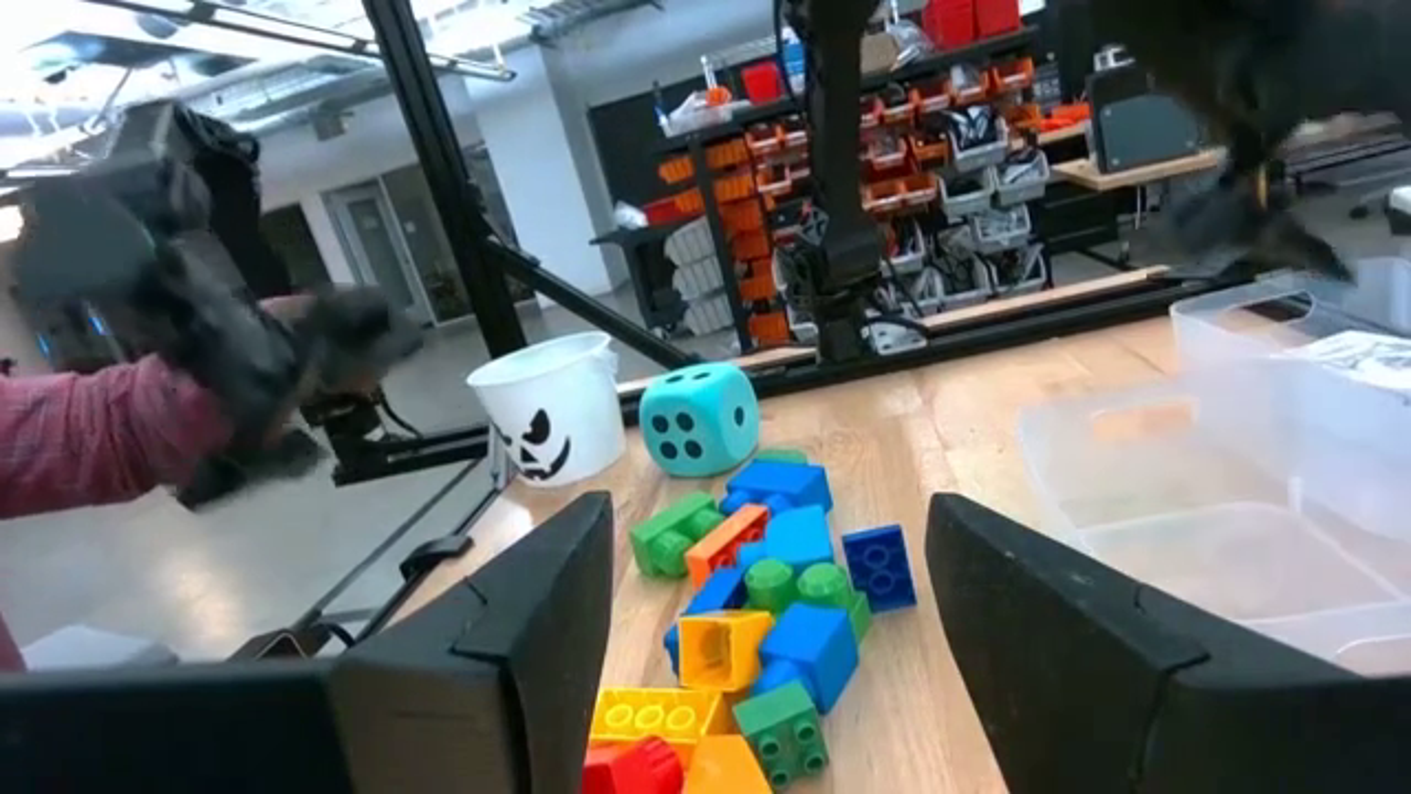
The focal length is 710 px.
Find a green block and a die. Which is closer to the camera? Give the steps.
Green block: pixel (777, 717), depth ≈ 29.8 cm
Die: pixel (697, 415), depth ≈ 59.9 cm
Depths: 29.8 < 59.9
Answer: green block
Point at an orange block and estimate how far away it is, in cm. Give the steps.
Pixel: (741, 528)
Edge pixels: (687, 575), (766, 511)
Size in pixels = √((766 - 687)² + (575 - 511)²) = 102 px
Actual size ≈ 6.7 cm
Depth = focal length · actual size / size in pixels = 710 · 6.7 / 102 = 46.6 cm
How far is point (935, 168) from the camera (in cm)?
228.1
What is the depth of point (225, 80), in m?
4.60
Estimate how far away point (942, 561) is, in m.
0.10
